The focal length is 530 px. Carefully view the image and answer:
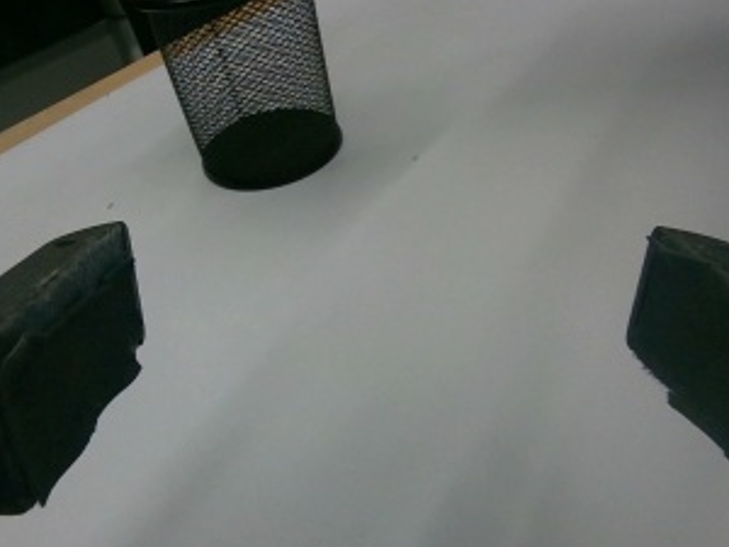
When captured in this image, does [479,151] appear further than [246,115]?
Yes

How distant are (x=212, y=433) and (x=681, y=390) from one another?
140 millimetres

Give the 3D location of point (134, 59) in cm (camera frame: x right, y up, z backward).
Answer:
(-78.6, 73.2, -176.3)

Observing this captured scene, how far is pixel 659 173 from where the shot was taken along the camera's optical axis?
0.245 meters

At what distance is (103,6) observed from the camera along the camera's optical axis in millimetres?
1646

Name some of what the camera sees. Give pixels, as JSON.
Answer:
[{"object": "mesh cup", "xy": [251, 86]}]

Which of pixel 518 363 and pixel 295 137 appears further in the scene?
pixel 295 137

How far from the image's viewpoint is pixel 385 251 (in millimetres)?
231

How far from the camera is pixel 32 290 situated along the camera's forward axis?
68 millimetres

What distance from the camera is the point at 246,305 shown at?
0.715 feet

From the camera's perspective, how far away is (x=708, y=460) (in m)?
0.147

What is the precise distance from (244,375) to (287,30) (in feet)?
0.503

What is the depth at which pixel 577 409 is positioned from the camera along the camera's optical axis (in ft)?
0.535

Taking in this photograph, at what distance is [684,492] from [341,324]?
4.65 inches

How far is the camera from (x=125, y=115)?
0.389 metres

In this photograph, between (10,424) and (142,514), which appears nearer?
(10,424)

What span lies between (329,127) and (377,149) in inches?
1.18

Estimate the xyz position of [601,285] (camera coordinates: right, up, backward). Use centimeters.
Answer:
(8.8, -0.4, -19.9)
